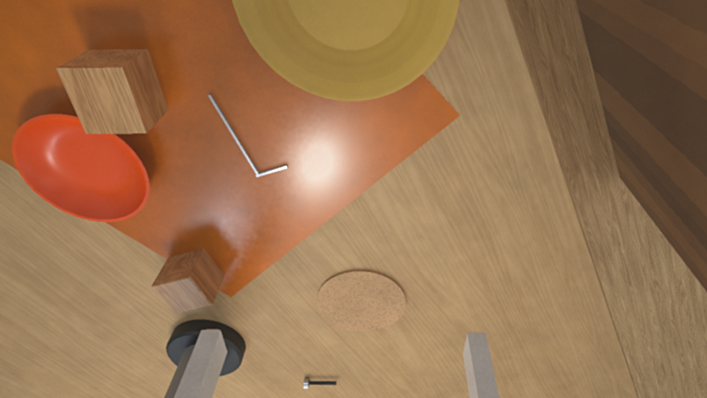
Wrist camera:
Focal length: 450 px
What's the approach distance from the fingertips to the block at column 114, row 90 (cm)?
23.0 cm
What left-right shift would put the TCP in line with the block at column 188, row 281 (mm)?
Left: 183 mm
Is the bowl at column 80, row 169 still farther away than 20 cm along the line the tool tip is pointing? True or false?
True
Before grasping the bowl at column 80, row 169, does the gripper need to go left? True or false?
True
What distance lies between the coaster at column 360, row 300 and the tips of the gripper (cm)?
39.0 cm
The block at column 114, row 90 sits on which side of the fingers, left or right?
Left
